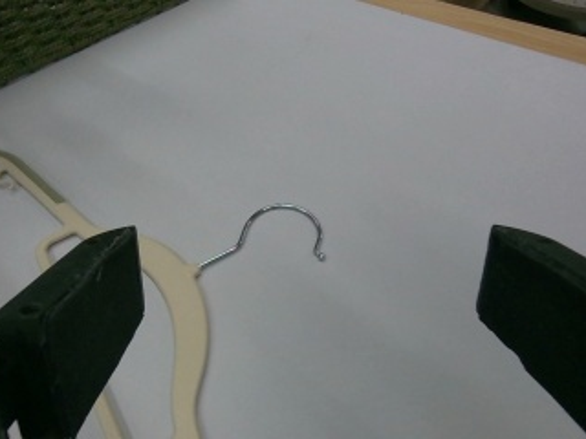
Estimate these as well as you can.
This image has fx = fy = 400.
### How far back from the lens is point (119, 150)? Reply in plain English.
The distance from the camera to point (119, 150) is 29.2 centimetres.

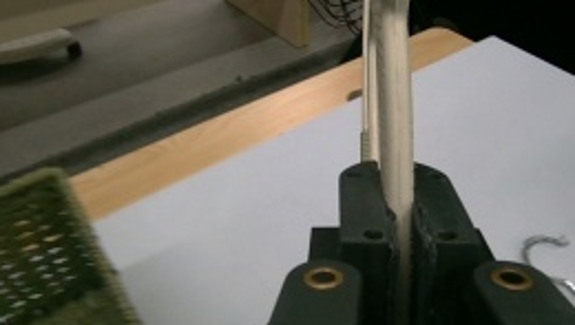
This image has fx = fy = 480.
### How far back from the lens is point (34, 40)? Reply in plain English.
The distance from the camera to point (34, 40) is 174.9 centimetres.

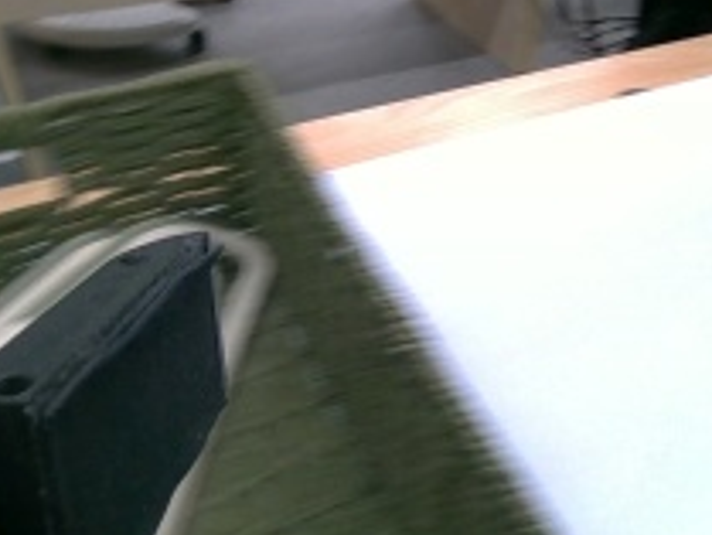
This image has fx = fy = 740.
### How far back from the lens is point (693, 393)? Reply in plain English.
The distance from the camera to point (693, 393) is 34.9 centimetres.

